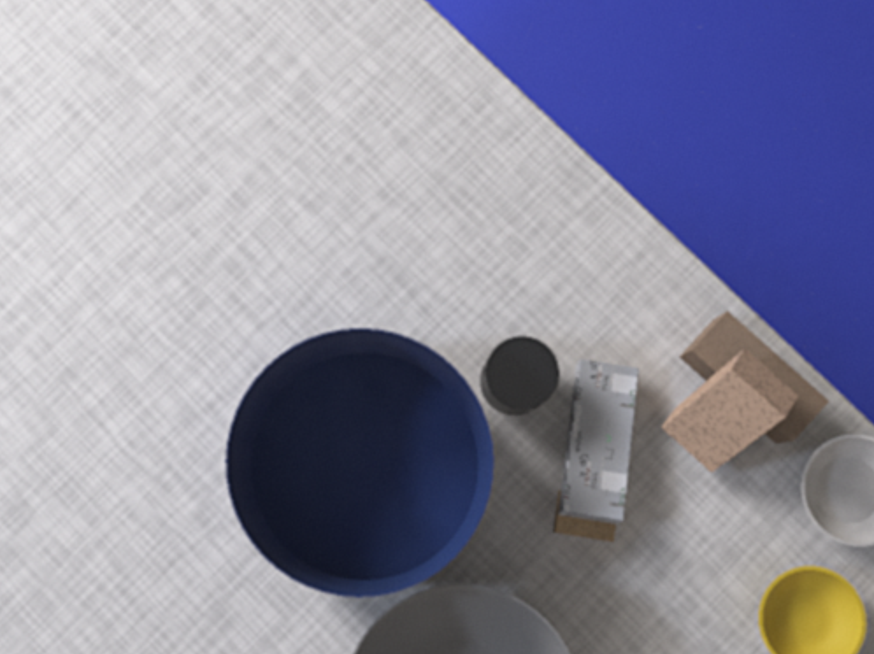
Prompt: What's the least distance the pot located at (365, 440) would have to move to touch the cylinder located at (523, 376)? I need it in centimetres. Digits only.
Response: 1.5

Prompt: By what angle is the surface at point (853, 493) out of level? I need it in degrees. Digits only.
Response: 0

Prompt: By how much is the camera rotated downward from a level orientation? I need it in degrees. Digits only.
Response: 81

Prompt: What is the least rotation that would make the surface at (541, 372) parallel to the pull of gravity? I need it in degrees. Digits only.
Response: 90

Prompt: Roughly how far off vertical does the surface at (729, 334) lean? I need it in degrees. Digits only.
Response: 90

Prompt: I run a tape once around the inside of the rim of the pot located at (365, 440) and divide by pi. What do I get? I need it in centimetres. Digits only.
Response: 17.4

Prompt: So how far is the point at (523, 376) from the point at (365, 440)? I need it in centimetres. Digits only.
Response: 13.3

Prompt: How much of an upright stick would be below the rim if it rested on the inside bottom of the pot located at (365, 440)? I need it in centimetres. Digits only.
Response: 9.8

